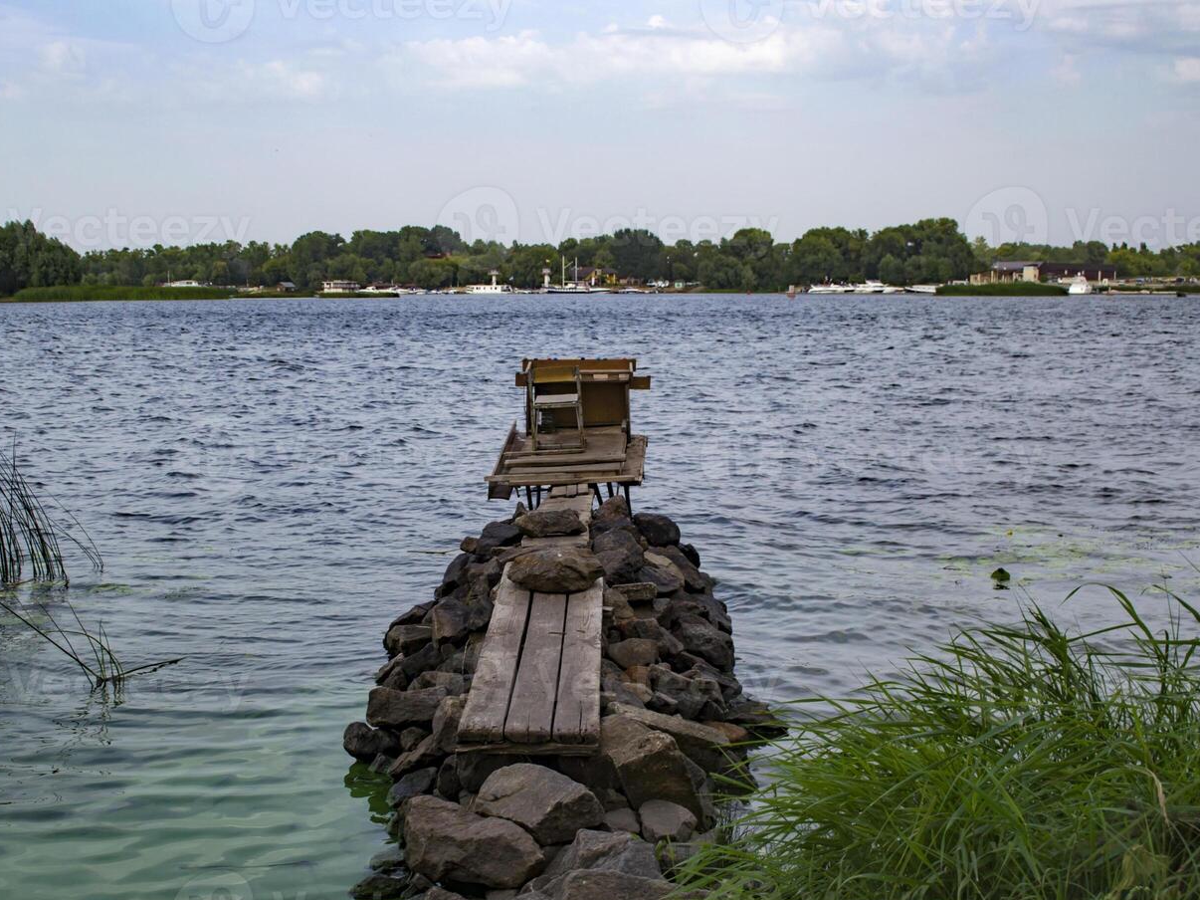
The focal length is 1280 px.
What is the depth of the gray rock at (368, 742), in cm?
875.8
